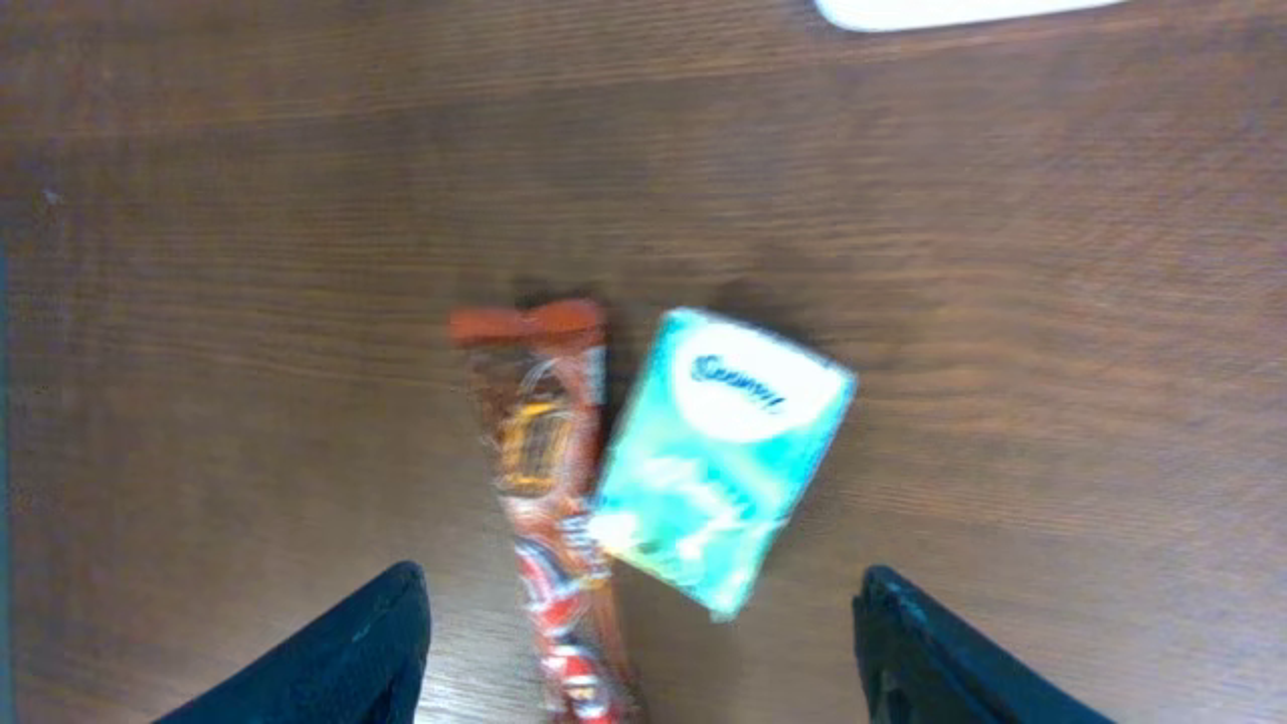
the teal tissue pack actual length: 76 mm
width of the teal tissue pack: 54 mm
